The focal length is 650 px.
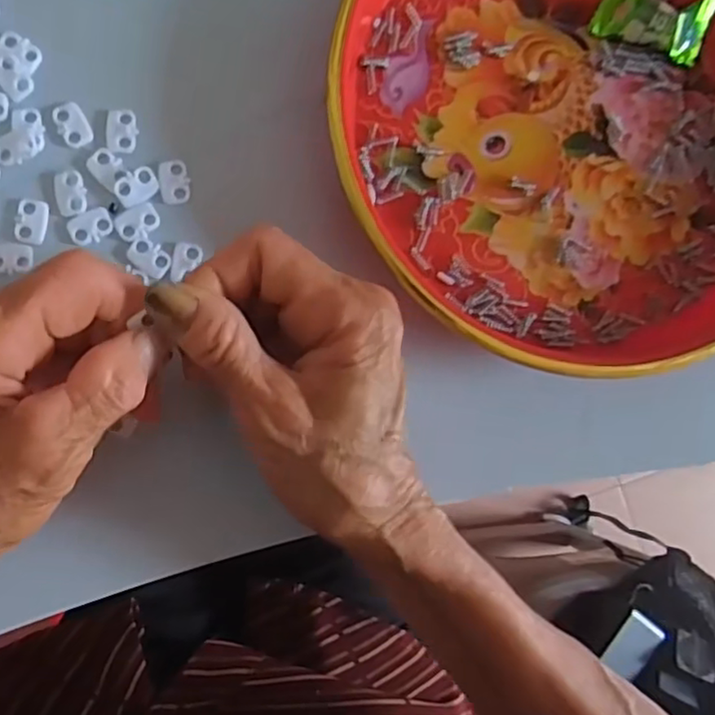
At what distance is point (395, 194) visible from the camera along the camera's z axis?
300mm

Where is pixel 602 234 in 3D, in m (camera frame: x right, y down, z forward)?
(0.103, -0.051, 0.326)

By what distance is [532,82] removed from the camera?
32.7 centimetres

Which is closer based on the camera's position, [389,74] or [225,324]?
[225,324]

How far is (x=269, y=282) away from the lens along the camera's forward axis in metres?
0.216

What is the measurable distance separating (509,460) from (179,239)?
178mm

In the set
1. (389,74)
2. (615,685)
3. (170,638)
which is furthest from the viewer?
(170,638)

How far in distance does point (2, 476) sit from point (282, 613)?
26.6cm

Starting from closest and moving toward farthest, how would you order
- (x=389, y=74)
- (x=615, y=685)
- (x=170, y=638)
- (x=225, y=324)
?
(x=225, y=324) → (x=615, y=685) → (x=389, y=74) → (x=170, y=638)

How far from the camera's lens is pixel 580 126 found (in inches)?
13.01

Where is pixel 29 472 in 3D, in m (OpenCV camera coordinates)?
(-0.095, 0.033, 0.173)

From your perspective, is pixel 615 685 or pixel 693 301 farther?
pixel 693 301

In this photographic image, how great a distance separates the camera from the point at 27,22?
10.70 inches

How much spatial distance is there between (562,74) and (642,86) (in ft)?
0.122

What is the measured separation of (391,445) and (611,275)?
156mm

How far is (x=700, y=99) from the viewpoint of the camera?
0.345m

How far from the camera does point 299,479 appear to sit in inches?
8.29

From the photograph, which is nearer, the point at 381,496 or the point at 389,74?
the point at 381,496

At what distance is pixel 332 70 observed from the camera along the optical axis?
10.96 inches

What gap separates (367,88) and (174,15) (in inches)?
3.45

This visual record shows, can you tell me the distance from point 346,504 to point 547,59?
0.228m

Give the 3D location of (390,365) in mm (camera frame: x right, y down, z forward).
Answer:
(9, 4, 222)

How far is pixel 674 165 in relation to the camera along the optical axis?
33.8cm
